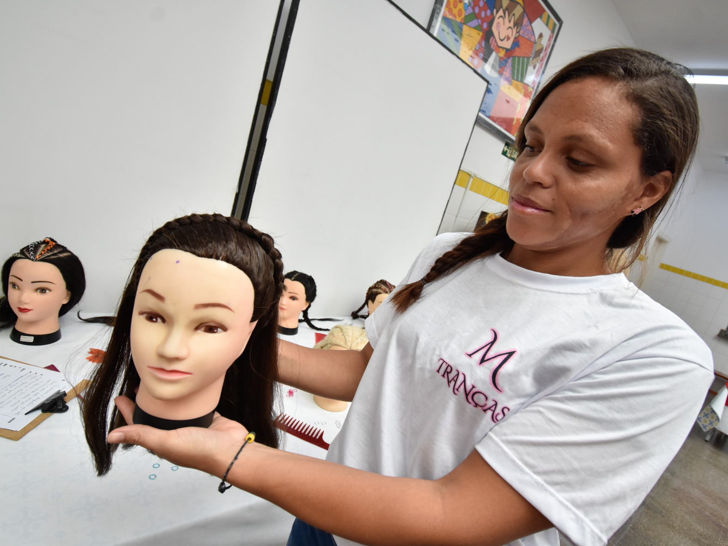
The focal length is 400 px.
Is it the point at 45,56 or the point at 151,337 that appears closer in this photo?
the point at 151,337

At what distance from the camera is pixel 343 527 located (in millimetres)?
618

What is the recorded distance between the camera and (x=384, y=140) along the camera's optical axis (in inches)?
95.8

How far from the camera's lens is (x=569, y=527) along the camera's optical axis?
58cm

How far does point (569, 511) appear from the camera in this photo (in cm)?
59

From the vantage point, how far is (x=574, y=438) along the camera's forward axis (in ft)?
1.92

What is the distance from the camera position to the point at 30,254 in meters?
1.49

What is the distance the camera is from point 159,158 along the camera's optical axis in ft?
5.61

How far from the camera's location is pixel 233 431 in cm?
80

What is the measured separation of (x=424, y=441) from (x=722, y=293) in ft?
30.1

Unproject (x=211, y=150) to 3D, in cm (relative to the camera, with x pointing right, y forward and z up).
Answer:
(-69, 182, 56)

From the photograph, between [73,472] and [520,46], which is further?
[520,46]

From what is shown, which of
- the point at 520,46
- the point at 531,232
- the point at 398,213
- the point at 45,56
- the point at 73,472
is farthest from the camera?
the point at 520,46

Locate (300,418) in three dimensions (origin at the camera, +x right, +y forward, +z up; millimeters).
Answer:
(-242, 1526, -559)

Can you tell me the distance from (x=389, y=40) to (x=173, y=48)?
1.16m

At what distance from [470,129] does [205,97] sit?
1981 millimetres

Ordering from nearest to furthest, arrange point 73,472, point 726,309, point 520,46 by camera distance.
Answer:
point 73,472 < point 520,46 < point 726,309

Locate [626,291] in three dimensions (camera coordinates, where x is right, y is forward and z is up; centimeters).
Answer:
(50, 74, -3)

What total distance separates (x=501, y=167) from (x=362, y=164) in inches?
79.5

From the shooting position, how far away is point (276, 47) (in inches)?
73.1

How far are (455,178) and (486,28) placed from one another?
3.62 ft

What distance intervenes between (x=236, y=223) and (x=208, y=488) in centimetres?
76
